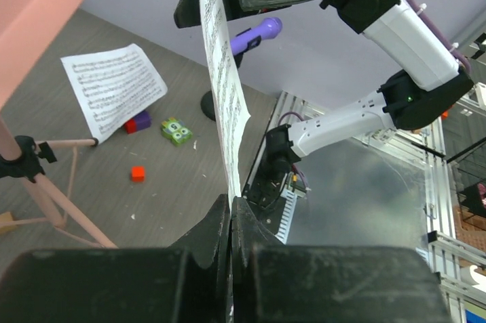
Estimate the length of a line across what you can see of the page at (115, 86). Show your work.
True size ≈ 20.6 cm
Edge pixels: (78, 101), (156, 70)
Size in the image = √((156 - 78)² + (101 - 70)²) = 84 px
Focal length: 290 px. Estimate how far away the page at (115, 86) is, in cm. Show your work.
Depth = focal length · true size / size in the image = 290 · 20.6 / 84 = 71.1 cm
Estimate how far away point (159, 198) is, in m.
0.64
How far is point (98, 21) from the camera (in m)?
0.88
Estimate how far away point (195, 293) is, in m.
0.05
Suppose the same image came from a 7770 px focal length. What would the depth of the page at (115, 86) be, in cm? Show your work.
Depth = focal length · true size / size in the image = 7770 · 20.6 / 84 = 1905.5 cm
